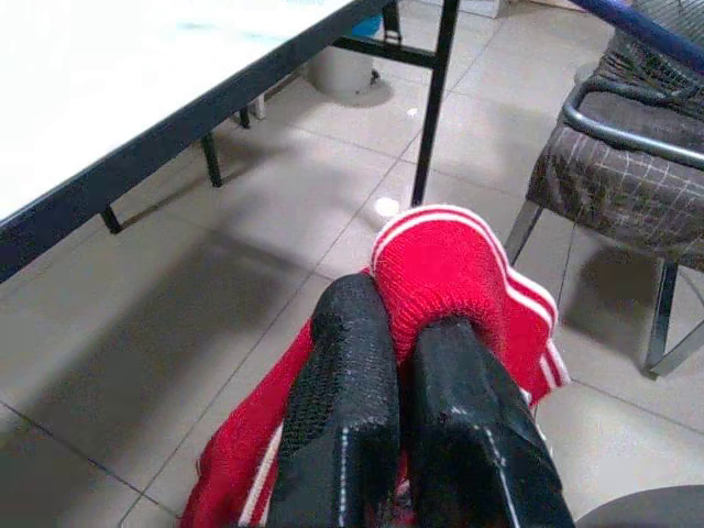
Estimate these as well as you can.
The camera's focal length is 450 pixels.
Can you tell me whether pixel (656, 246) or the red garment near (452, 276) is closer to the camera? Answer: The red garment near (452, 276)
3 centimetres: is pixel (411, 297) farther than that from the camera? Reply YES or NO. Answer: YES
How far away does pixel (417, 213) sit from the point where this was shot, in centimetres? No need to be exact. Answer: ~9 centimetres
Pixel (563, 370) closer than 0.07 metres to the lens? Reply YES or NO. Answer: NO
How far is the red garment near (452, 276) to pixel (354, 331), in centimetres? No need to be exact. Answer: ~2 centimetres
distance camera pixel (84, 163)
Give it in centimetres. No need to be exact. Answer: ~15 centimetres
